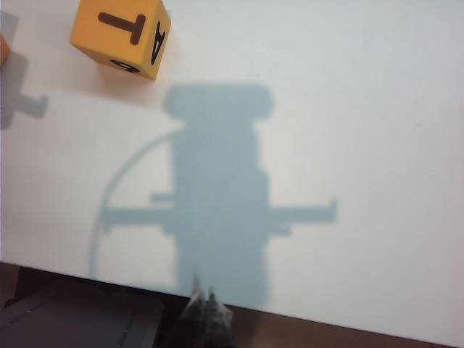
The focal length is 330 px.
the yellow-orange block at 121,34 from fingertips, gripper axes ... left by 0.073 m, up by 0.044 m, forward by 0.179 m
the yellow block at 5,50 lateral side ... left
range to the yellow block at 5,50 ... 0.267 m
